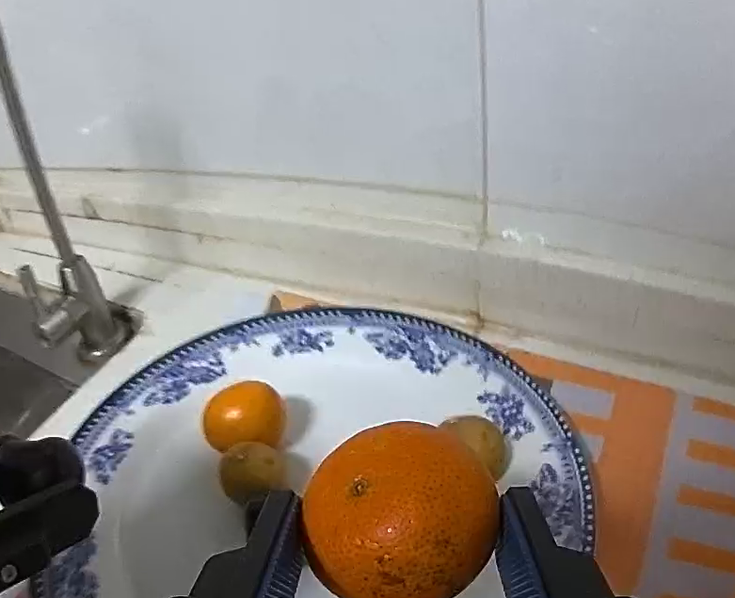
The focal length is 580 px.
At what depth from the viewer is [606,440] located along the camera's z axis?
216 millimetres

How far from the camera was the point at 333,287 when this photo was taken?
32.7cm

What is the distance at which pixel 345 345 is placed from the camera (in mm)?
273

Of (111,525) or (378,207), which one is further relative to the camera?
(378,207)

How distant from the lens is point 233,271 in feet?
1.182

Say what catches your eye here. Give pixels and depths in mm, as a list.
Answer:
- large orange (403, 516): 98 mm

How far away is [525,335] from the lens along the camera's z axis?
280 mm

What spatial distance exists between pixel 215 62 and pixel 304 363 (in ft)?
0.571

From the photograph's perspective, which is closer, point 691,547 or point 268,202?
point 691,547

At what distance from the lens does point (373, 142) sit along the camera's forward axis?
283mm

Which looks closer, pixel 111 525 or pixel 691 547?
pixel 691 547

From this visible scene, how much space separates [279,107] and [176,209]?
0.109 meters

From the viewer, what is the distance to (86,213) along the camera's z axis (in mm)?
414

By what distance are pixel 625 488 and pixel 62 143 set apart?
0.446 meters

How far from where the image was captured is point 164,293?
357 mm

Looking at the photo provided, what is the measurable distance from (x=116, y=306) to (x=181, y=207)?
0.076 m

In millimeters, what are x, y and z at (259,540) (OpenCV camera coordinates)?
(-19, 42, 94)

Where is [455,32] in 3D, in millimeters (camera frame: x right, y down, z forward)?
(36, -116, 231)
